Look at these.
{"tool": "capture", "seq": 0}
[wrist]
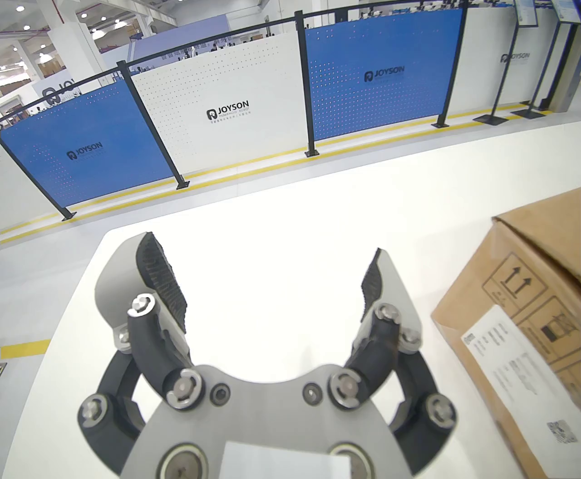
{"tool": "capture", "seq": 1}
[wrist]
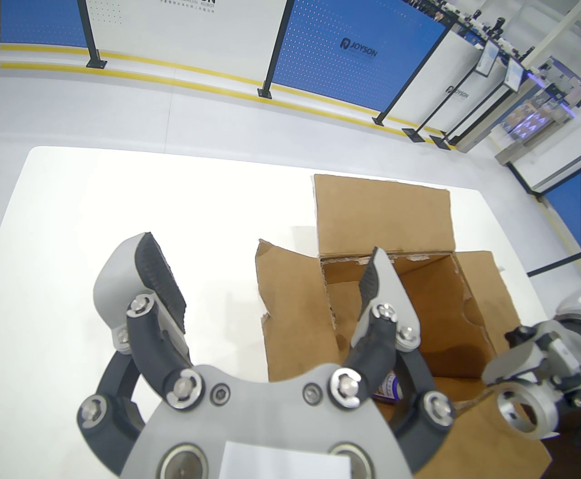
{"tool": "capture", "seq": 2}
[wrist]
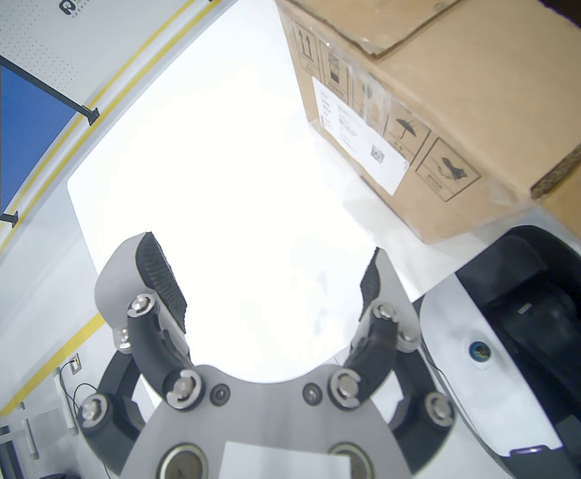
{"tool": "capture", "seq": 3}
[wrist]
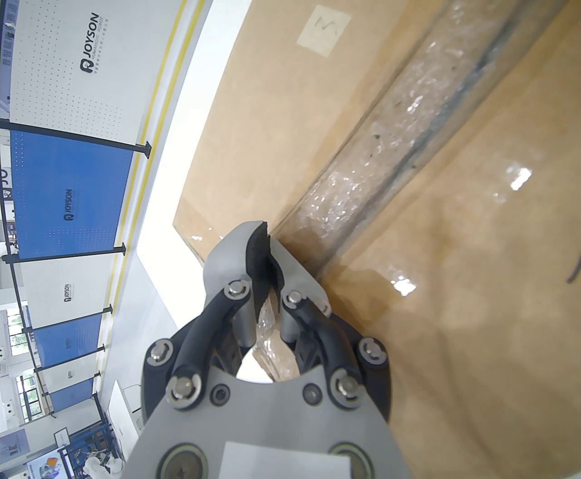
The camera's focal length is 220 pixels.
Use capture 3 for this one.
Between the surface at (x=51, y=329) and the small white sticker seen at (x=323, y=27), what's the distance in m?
roughly 4.53 metres
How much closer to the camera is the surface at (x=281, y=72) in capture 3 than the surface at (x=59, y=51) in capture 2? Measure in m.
1.28 metres
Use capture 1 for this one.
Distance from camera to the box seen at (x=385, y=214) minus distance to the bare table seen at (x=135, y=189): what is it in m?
roughly -0.08 metres
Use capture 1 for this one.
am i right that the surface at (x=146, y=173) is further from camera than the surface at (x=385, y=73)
no
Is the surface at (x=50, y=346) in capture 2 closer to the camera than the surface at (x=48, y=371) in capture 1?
no
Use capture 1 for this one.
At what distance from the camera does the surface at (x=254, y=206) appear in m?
roughly 0.50 metres
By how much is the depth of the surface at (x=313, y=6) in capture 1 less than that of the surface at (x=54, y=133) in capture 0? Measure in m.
0.30 metres
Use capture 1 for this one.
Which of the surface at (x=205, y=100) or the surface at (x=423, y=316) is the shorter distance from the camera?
the surface at (x=423, y=316)
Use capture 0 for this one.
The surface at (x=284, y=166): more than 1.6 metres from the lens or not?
yes
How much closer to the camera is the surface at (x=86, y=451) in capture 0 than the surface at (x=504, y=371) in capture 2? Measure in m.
0.25 metres
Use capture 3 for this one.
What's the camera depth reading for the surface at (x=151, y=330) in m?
roughly 2.60 metres
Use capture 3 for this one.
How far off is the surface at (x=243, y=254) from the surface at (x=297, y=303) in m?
roughly 0.03 metres
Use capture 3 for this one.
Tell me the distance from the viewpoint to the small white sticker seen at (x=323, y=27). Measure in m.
roughly 0.10 metres
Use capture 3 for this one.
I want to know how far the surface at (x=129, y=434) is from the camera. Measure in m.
roughly 1.51 metres
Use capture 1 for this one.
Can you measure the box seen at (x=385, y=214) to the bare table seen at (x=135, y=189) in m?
roughly 0.47 metres
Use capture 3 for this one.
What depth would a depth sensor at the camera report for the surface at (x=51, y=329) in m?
roughly 2.90 metres
